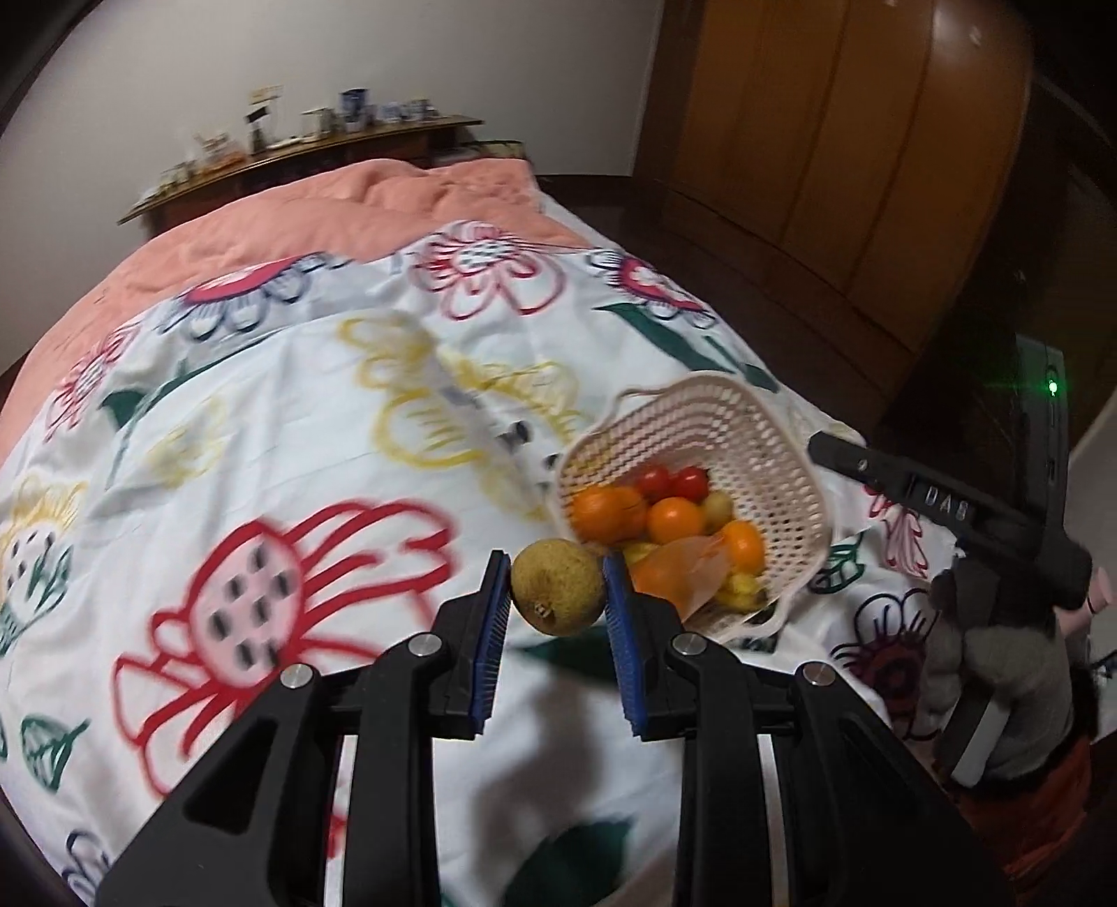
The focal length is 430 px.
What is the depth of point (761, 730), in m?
0.062
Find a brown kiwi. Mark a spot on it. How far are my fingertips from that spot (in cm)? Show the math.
Where the fingertips would meet: pixel (554, 570), depth ≈ 13.1 cm
Brown kiwi: pixel (559, 587), depth ≈ 10.6 cm
Ahead = object depth - fingertip depth = 10.6 - 13.1 = -2.5 cm
Right of the fingertips ≈ 0.1 cm
Down from the fingertips ≈ -0.2 cm
Distance = √(ahead² + right² + down²) = √((-2.5)² + 0.1² + (-0.2)²) = 2.5 cm
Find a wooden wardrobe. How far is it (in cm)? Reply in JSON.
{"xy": [838, 140], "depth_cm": 101.7}
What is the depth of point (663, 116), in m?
2.269
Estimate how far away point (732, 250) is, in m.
1.762
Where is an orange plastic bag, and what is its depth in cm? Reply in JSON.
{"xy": [688, 566], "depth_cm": 22.4}
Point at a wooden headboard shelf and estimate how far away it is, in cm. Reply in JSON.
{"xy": [294, 151], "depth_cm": 138.3}
